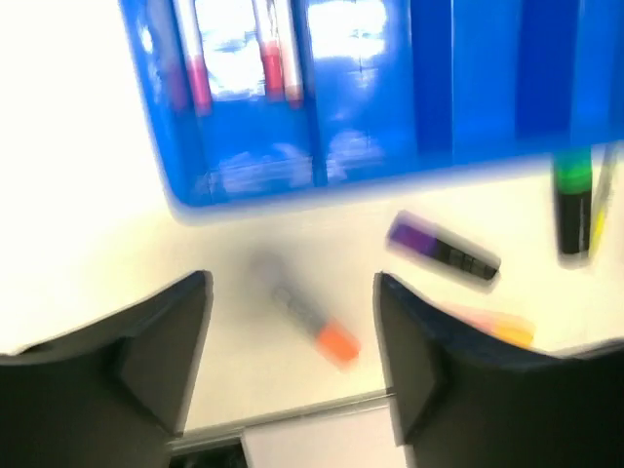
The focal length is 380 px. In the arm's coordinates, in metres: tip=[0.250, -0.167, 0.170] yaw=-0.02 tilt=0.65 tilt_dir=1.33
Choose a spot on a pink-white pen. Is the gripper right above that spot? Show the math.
Pink-white pen: at (198, 67)
Going straight down, the gripper lands at: (266, 208)
Offset right in the image: about -0.044 m
Offset up in the image: about 0.100 m
Image right, in the arm's axes = (cos(yaw), sin(yaw)) = (cos(-0.02), sin(-0.02)) = (1.000, -0.020)
Image up, in the arm's axes = (-sin(yaw), cos(yaw)) = (0.020, 1.000)
Move = offset right * image right + offset up * image up = -0.044 * (1.000, -0.020) + 0.100 * (0.020, 1.000) = (-0.042, 0.101) m
Goal = tip + move = (0.250, -0.167) + (-0.042, 0.101) = (0.208, -0.066) m
Length of the move = sqrt((-0.042)^2 + 0.101^2) = 0.109 m
Lined up (within 0.02 m)? 0.109 >= 0.02, so no
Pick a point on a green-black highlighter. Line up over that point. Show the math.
Green-black highlighter: at (572, 165)
Going straight down, the gripper lands at: (266, 208)
Offset right in the image: about 0.249 m
Offset up in the image: about 0.033 m
Image right, in the arm's axes = (cos(yaw), sin(yaw)) = (cos(-0.02), sin(-0.02)) = (1.000, -0.020)
Image up, in the arm's axes = (-sin(yaw), cos(yaw)) = (0.020, 1.000)
Move = offset right * image right + offset up * image up = 0.249 * (1.000, -0.020) + 0.033 * (0.020, 1.000) = (0.250, 0.028) m
Goal = tip + move = (0.250, -0.167) + (0.250, 0.028) = (0.500, -0.139) m
Length of the move = sqrt(0.250^2 + 0.028^2) = 0.252 m
Already lined up (within 0.02 m)? 0.252 >= 0.02, so no
